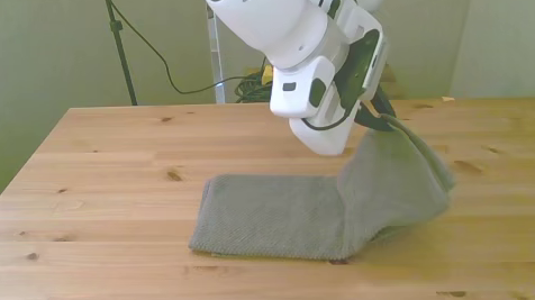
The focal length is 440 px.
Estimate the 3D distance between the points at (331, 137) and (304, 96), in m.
0.075
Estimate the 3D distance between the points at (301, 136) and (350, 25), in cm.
15.5
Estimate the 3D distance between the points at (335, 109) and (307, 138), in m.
0.051
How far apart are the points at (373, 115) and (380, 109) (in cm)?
2.4
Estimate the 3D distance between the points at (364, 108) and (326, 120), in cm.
8.3
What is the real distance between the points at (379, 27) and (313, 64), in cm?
15.6
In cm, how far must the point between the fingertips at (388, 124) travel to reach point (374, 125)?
3.1
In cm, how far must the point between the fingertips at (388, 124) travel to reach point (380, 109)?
3.7
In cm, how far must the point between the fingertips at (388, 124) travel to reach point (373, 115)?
5.5
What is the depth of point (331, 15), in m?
0.560
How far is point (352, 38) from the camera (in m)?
0.573
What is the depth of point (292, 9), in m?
0.465
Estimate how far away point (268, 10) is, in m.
0.453
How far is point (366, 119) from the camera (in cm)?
62.2
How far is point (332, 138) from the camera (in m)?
0.553
